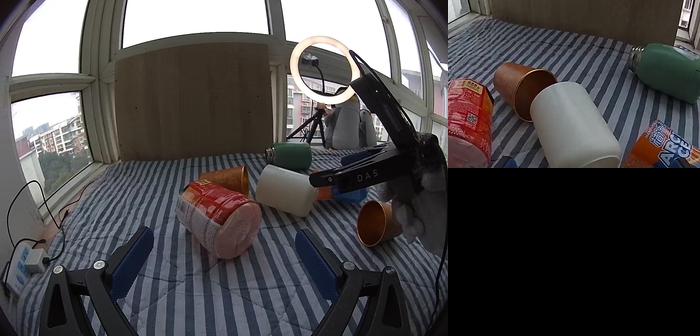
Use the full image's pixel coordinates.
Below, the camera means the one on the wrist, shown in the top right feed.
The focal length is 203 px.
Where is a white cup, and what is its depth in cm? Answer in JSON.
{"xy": [574, 134], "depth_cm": 17.6}
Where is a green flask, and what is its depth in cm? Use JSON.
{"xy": [670, 71], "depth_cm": 27.9}
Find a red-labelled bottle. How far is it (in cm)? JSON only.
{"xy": [460, 129], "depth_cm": 16.5}
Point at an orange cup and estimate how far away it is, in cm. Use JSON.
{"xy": [523, 89], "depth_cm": 24.8}
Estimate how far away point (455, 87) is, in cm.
20.3
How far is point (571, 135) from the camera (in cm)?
17.5
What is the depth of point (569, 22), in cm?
48.0
